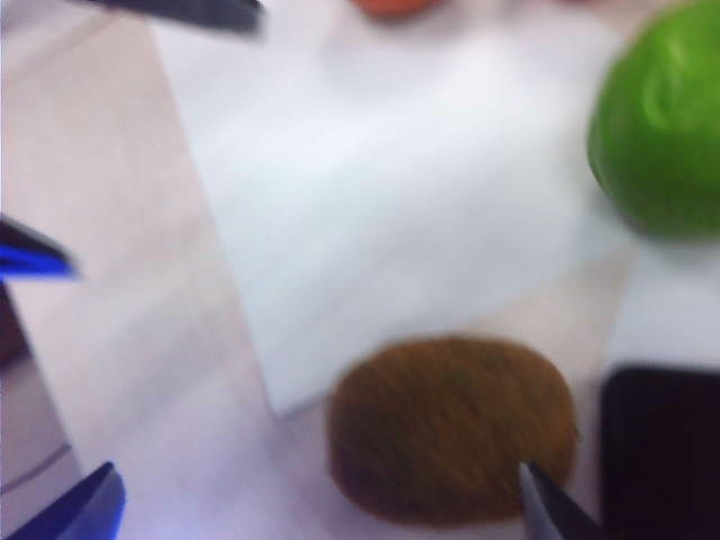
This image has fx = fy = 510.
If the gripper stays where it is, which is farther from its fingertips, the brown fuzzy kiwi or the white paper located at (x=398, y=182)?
the white paper
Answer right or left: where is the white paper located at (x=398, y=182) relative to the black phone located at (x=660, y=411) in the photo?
left
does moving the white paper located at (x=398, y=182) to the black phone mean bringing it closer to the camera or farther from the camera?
closer
